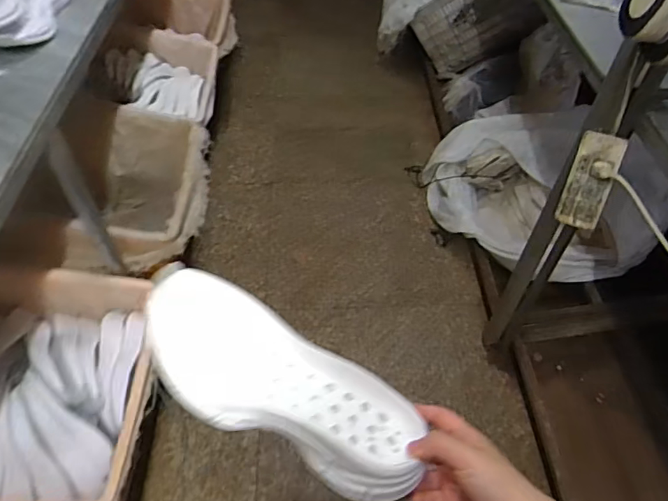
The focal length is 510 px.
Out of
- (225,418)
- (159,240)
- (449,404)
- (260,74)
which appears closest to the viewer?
(225,418)

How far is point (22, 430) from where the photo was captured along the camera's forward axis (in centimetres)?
98.9

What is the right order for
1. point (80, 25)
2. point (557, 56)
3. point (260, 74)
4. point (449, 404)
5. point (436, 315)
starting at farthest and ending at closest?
point (260, 74), point (557, 56), point (436, 315), point (449, 404), point (80, 25)

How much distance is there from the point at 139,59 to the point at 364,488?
69.92 inches

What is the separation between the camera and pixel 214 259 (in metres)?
1.816

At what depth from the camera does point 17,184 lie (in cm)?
77.1

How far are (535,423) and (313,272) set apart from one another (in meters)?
0.852

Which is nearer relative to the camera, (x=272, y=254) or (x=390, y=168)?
(x=272, y=254)

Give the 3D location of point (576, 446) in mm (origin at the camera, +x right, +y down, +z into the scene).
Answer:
(734, 591, 1520)

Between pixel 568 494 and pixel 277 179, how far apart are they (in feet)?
5.016

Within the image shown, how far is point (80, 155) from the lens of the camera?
1635 millimetres

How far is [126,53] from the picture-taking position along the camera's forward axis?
5.785 ft

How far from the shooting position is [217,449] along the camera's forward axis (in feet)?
4.692

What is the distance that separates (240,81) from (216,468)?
1.827 m

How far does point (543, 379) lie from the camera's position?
1.600 meters

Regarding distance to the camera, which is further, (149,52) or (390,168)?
(390,168)

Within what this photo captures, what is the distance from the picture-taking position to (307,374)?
0.474 meters

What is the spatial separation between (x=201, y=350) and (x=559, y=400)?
1431 millimetres

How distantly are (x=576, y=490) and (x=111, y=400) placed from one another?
1.347 metres

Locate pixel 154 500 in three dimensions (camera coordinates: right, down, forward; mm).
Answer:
(-464, 646, 1355)

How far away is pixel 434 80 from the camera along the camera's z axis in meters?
2.688

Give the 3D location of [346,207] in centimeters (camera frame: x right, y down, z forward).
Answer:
(5.4, -17.3, 203.1)

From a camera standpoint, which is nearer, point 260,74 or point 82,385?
point 82,385
